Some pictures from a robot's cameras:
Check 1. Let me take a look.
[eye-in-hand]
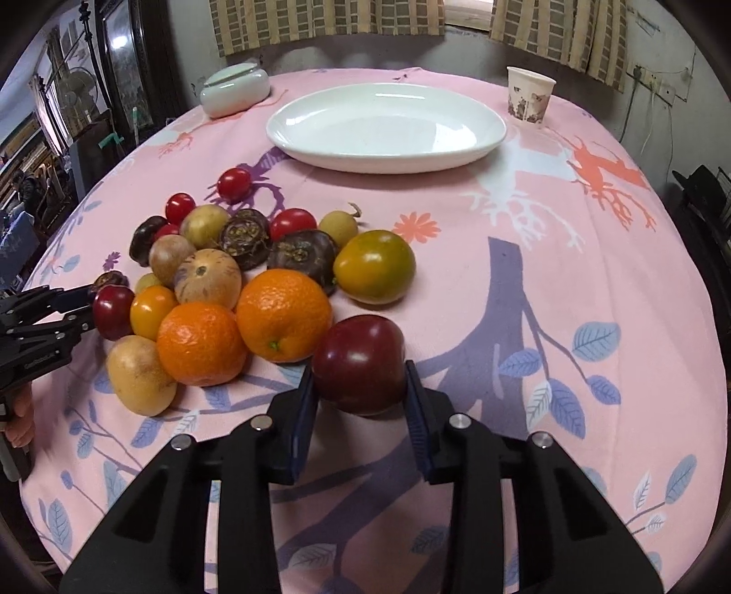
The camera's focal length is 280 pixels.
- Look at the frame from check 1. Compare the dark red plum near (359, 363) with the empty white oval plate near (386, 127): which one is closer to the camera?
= dark red plum
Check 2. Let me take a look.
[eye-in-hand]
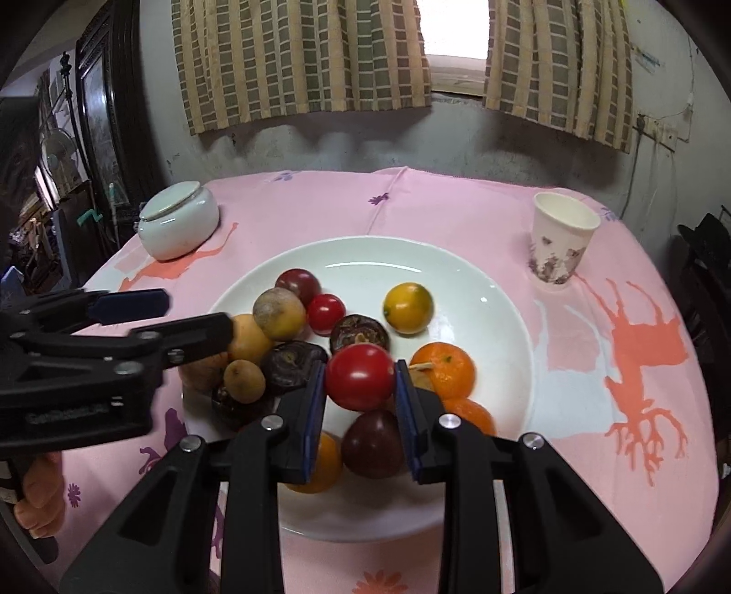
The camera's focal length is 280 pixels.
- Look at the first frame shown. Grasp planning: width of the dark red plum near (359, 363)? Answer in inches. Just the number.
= 1.4
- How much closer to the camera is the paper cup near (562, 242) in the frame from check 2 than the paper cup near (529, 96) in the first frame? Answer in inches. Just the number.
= 1.9
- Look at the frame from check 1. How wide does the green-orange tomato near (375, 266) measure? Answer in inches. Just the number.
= 1.5
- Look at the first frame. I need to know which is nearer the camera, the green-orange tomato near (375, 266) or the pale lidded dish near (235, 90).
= green-orange tomato
